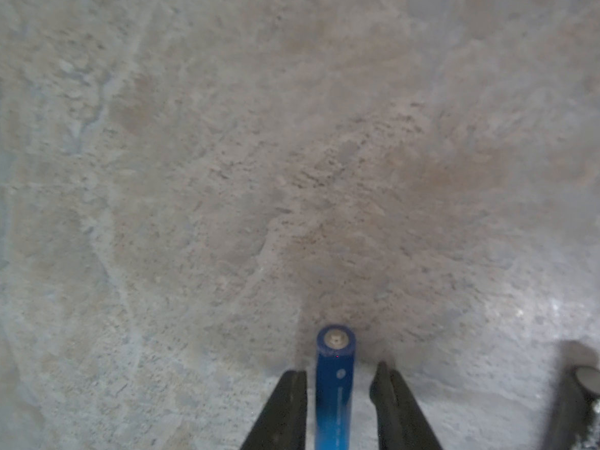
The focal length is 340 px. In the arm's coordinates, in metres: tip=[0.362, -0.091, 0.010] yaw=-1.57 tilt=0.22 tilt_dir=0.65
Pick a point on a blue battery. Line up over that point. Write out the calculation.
Blue battery: at (334, 340)
Going straight down, the gripper lands at: (346, 378)
Offset right in the image: about -0.003 m
Offset up in the image: about 0.014 m
Image right, in the arm's axes = (cos(yaw), sin(yaw)) = (cos(-1.57), sin(-1.57)) = (0.001, -1.000)
Image up, in the arm's axes = (-sin(yaw), cos(yaw)) = (1.000, 0.001)
Move = offset right * image right + offset up * image up = -0.003 * (0.001, -1.000) + 0.014 * (1.000, 0.001) = (0.014, 0.003) m
New position = tip + move = (0.362, -0.091) + (0.014, 0.003) = (0.376, -0.088) m
Distance to move = sqrt(0.014^2 + 0.003^2) = 0.014 m
Lined up before the move (within 0.02 m)? 0.014 < 0.02, so yes
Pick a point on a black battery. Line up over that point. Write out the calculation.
Black battery: at (589, 393)
Going straight down, the gripper lands at: (346, 378)
Offset right in the image: about 0.057 m
Offset up in the image: about 0.010 m, after correcting for the viewing angle (in raw pixels, the point is below the landing spot)
Image right, in the arm's axes = (cos(yaw), sin(yaw)) = (cos(-1.57), sin(-1.57)) = (0.001, -1.000)
Image up, in the arm's axes = (-sin(yaw), cos(yaw)) = (1.000, 0.001)
Move = offset right * image right + offset up * image up = 0.057 * (0.001, -1.000) + 0.010 * (1.000, 0.001) = (0.010, -0.057) m
New position = tip + move = (0.362, -0.091) + (0.010, -0.057) = (0.372, -0.148) m
Distance to move = sqrt(0.010^2 + (-0.057)^2) = 0.058 m
Lined up before the move (within 0.02 m)? 0.058 >= 0.02, so no
